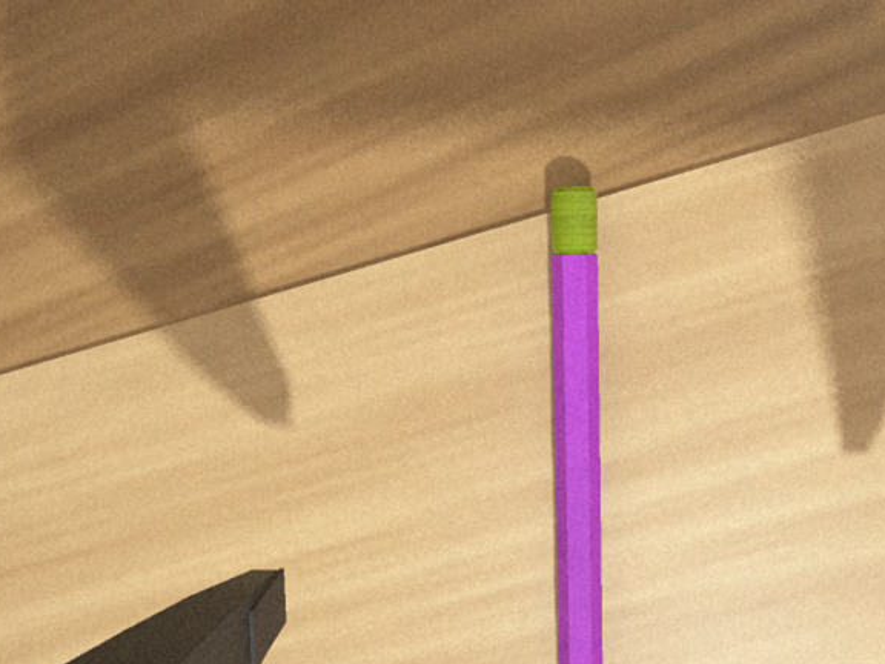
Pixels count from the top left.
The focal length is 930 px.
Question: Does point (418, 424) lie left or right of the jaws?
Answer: Left.

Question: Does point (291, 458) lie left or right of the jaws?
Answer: Left.

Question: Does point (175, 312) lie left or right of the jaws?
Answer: Left.

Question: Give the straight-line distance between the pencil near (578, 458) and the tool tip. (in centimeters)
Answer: Looks like 3.5 centimeters.

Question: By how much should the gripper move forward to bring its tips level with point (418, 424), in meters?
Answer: 0.042 meters more.

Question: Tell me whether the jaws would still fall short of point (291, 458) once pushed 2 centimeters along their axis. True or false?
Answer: True.

